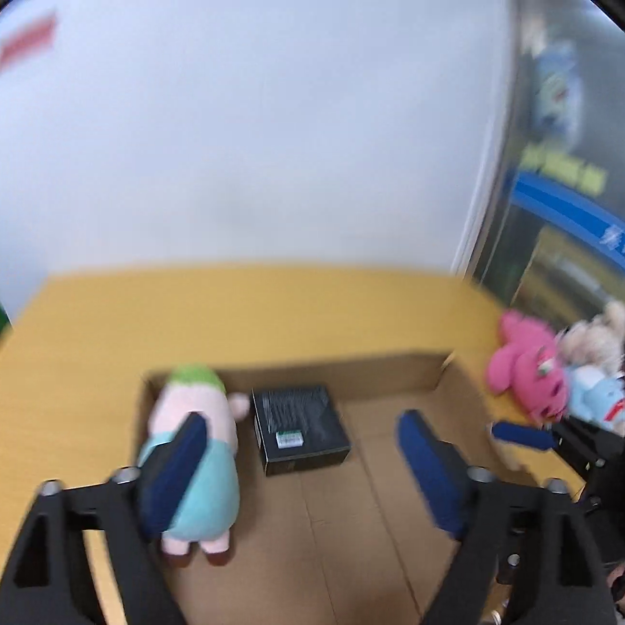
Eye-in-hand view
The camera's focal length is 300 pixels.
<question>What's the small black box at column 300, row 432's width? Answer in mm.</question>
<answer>Approx. 107 millimeters.</answer>
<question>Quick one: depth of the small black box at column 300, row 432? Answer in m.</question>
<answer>Approx. 0.339 meters.</answer>
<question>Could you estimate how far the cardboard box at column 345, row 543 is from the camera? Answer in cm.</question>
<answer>Approx. 26.8 centimeters.</answer>
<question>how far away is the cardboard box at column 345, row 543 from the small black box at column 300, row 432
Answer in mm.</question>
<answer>Approx. 147 millimeters.</answer>
